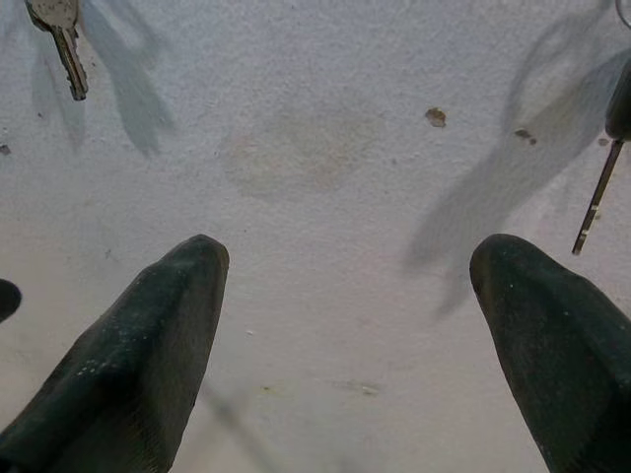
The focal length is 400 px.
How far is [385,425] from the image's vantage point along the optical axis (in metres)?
0.249

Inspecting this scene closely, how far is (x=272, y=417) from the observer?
0.274 meters

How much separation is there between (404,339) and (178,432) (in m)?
0.154

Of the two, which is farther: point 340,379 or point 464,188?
point 340,379

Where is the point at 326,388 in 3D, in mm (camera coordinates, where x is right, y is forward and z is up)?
(6, 245, -98)

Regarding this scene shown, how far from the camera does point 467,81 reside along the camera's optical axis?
13.9 centimetres

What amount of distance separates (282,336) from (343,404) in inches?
2.50

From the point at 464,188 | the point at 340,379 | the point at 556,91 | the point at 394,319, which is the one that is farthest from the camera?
the point at 340,379

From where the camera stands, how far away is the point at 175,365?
67 mm

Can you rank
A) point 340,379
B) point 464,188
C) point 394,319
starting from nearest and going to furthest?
1. point 464,188
2. point 394,319
3. point 340,379

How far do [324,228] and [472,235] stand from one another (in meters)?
0.065

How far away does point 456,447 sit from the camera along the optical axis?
0.241m

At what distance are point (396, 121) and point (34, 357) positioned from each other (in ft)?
1.094

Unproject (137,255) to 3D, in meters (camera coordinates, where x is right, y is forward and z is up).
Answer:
(-0.101, 0.223, -0.014)

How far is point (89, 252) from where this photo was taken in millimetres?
232

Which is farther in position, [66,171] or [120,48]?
[66,171]

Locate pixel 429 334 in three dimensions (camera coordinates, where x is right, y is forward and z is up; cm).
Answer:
(5.7, 20.1, -5.3)

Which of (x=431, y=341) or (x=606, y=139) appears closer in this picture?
(x=606, y=139)

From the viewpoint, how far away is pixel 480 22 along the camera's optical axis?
0.129 meters

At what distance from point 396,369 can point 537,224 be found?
110 mm

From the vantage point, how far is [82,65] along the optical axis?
16.8 centimetres

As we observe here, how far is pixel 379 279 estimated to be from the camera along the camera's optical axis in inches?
7.55

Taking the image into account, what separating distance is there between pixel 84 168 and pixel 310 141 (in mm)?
120
